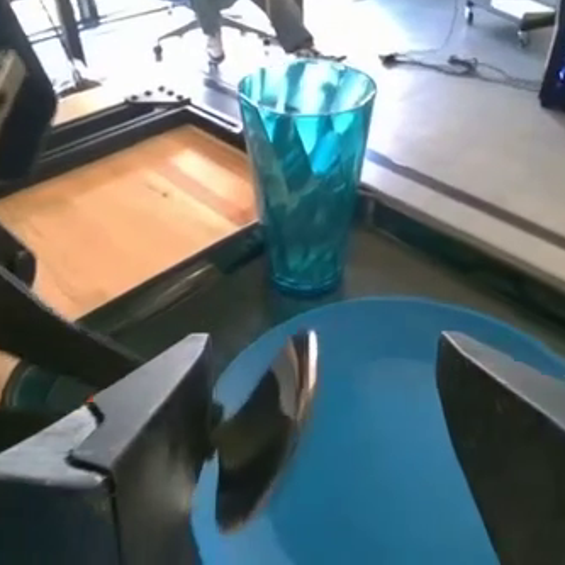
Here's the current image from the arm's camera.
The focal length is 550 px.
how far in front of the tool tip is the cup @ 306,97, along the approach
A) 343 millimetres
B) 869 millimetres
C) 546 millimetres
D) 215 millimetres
A) 343 millimetres

